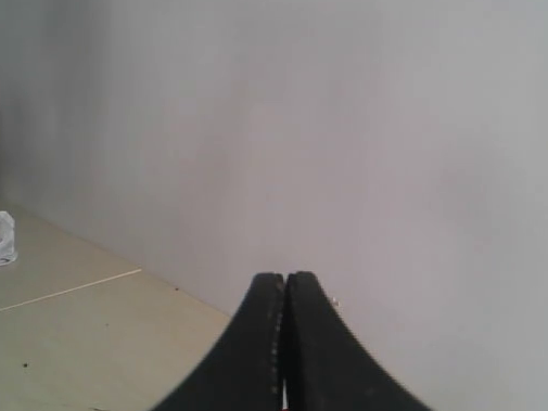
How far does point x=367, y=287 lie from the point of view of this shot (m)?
0.893m
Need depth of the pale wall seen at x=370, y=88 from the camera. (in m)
0.778m
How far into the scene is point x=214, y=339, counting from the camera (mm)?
1025mm
